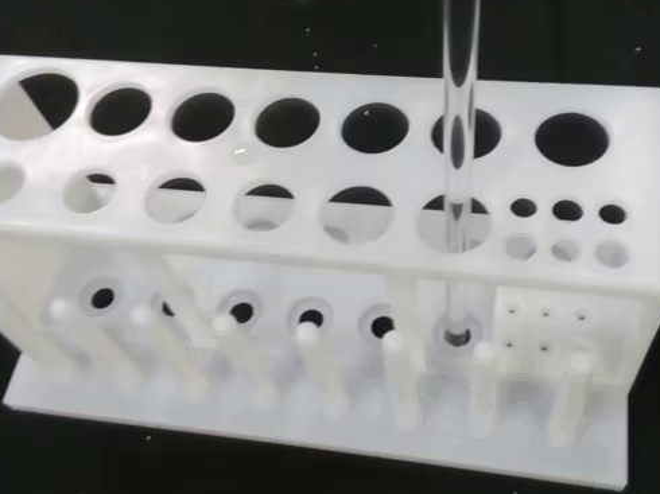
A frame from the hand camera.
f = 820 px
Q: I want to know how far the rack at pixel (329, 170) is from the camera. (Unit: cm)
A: 25.1
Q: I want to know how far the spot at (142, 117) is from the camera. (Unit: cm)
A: 38.6
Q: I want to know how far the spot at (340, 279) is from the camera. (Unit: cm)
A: 32.7
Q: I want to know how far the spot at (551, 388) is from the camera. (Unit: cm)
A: 29.1
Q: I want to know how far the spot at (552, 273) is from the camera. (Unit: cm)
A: 22.3
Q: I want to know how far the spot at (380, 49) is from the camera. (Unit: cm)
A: 39.0
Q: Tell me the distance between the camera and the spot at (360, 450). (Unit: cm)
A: 29.3
